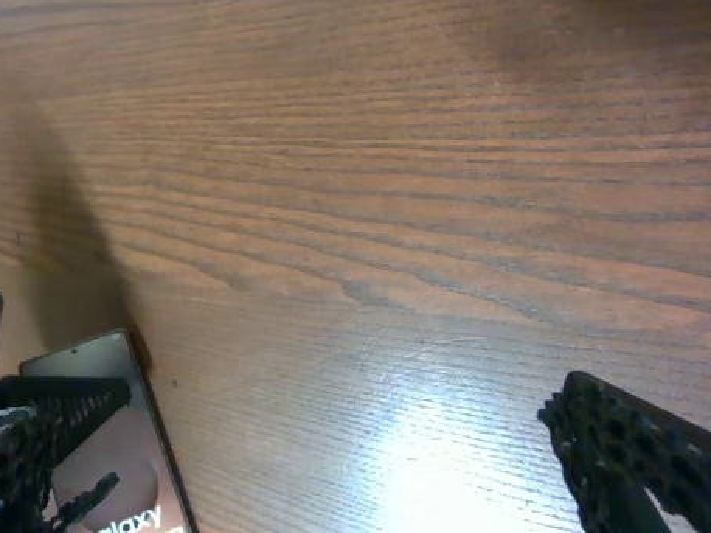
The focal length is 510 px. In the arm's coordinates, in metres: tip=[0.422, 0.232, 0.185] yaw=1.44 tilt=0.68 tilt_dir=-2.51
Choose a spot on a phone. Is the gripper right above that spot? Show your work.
Phone: at (145, 507)
Going straight down, the gripper lands at: (463, 332)
Error right in the picture ≈ -0.217 m
Error up in the picture ≈ -0.136 m
Picture right, in the arm's axes = (cos(yaw), sin(yaw)) = (cos(1.44), sin(1.44)) = (0.130, 0.991)
Picture up, in the arm's axes = (-sin(yaw), cos(yaw)) = (-0.991, 0.130)
Move = error right × picture right + error up × picture up = -0.217 × (0.130, 0.991) + (-0.136) × (-0.991, 0.130) = (0.107, -0.233) m
Goal = tip + move = (0.422, 0.232) + (0.107, -0.233) = (0.529, -0.001) m
Distance to move = √(0.107² + (-0.233)²) = 0.256 m
Lined up (within 0.02 m)? 0.256 ≥ 0.02, so no
